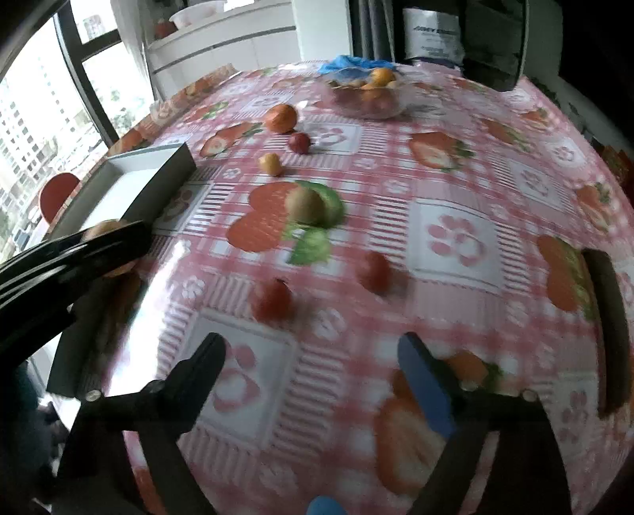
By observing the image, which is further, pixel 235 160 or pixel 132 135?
pixel 132 135

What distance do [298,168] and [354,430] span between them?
0.213 metres

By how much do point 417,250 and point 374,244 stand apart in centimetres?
3.0

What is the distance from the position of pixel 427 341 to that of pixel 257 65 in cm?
165.4

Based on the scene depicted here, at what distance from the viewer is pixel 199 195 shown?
216 mm

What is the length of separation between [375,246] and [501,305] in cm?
9.9

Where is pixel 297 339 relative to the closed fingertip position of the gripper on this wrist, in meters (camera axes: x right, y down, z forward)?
(-0.009, 0.003, 0.006)

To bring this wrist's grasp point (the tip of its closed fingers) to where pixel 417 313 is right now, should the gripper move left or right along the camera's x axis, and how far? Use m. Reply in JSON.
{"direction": "right", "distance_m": 0.062}

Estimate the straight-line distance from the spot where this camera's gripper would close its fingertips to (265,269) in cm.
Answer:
5.9

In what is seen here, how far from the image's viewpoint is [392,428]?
4.05 inches

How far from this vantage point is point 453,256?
147 millimetres

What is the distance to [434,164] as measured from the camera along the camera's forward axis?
19.8 cm

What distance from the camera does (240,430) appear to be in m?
0.111

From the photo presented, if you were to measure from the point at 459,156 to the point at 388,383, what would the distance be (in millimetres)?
235

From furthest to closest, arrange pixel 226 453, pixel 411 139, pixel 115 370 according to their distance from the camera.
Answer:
pixel 411 139
pixel 115 370
pixel 226 453

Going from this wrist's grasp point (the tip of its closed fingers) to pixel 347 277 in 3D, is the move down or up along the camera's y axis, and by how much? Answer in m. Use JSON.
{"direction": "up", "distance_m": 0.033}

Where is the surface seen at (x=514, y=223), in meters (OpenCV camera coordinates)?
(0.178, -0.042, 0.155)

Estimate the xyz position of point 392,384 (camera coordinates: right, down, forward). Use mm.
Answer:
(44, 61, 115)

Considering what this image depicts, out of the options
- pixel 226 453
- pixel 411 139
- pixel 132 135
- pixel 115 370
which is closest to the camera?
pixel 226 453

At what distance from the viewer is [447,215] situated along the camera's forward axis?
0.541 feet

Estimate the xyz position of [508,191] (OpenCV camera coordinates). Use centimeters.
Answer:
(19.8, -8.0, 17.4)

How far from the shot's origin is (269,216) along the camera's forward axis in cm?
18.6

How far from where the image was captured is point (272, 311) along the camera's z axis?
13.1cm

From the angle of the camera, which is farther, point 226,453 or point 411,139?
point 411,139

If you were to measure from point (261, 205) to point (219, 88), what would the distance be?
1.683 ft

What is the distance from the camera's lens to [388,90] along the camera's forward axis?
0.718ft

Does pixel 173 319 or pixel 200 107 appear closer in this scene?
pixel 173 319
